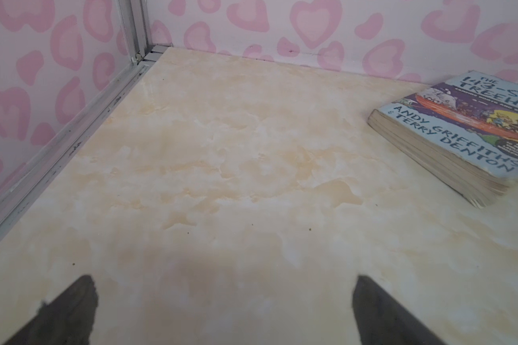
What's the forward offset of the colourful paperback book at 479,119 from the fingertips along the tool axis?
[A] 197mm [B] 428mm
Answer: [A] 197mm
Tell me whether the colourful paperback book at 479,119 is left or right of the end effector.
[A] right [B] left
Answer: [A] right
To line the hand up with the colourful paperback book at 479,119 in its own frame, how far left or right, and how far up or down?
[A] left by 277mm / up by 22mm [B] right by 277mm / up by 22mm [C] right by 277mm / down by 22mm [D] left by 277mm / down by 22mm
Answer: [C] right by 277mm / down by 22mm
